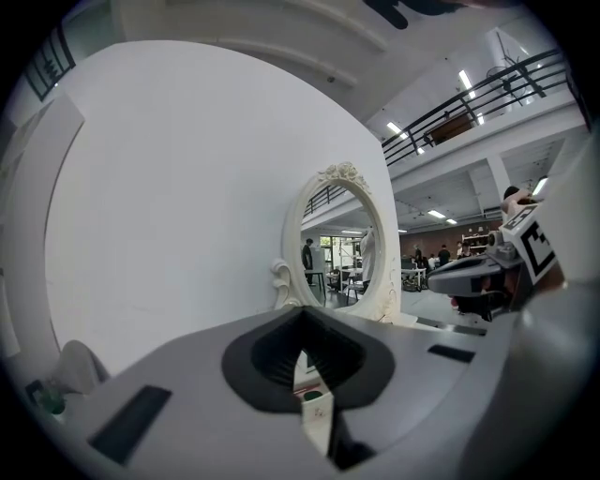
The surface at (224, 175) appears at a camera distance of 17 inches.
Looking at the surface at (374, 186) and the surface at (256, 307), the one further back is the surface at (374, 186).
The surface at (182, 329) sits 13 inches from the camera.
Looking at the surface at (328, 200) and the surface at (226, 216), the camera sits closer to the surface at (226, 216).
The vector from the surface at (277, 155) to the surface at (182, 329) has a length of 28 inches.
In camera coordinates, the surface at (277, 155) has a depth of 20 inches.
